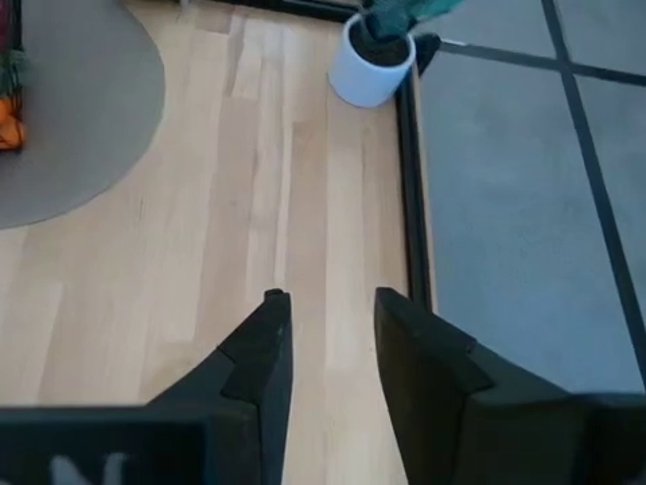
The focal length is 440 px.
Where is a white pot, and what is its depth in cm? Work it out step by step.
Position in the image: (365, 82)
Opposite edges: (336, 51), (402, 79)
Size in pixels = √((402 − 336)² + (79 − 51)²) = 72 px
Real size ≈ 9.2 cm
Depth = focal length × real size ÷ size in pixels = 440 × 9.2 ÷ 72 = 56.2 cm
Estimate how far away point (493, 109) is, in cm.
181.5
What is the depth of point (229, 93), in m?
0.566
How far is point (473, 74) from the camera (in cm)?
187.9
